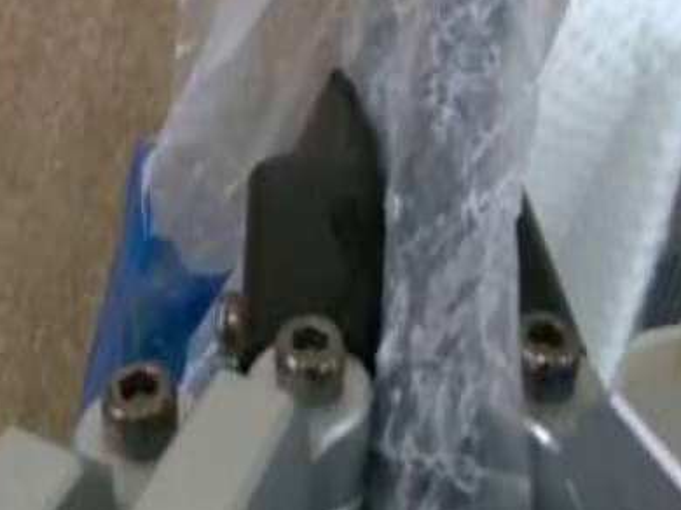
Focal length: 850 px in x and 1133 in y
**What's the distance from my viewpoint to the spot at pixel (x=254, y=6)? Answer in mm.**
126 millimetres

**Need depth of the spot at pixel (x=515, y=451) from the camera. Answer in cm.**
9.1 centimetres

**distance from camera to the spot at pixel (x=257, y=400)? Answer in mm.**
85 millimetres

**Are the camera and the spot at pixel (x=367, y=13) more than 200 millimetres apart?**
No

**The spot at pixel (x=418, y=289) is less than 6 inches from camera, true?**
Yes

